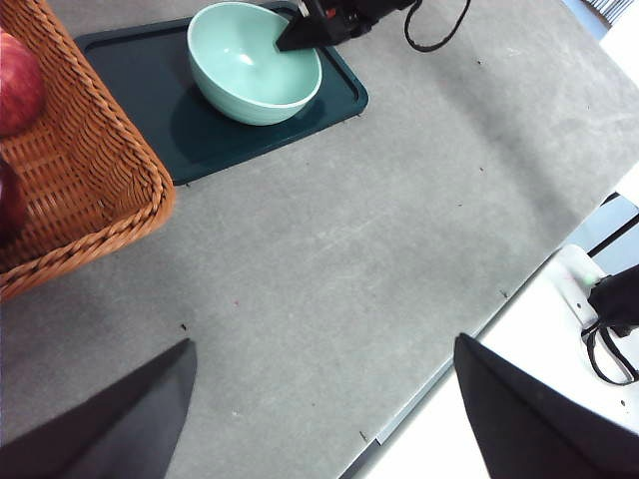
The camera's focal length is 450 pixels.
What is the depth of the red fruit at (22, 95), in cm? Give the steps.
Real size ~ 5.6 cm
Edges: (22, 44), (22, 129)
Size in the image = 129 - 44 = 85 px
Distance = focal length * real size / size in the image = 450 * 5.6 / 85 = 29.6 cm
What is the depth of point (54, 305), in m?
0.305
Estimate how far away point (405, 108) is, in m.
0.543
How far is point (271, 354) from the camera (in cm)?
34.9
